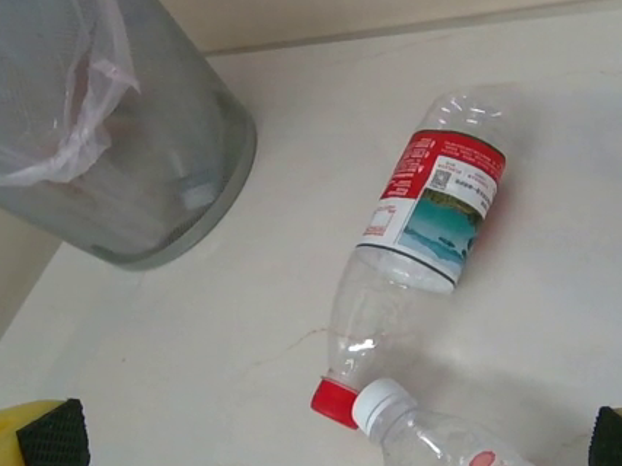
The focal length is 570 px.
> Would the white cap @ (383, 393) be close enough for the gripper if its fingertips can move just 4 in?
No.
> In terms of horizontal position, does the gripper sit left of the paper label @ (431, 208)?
Yes.
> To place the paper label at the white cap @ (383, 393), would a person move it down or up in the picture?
Down.
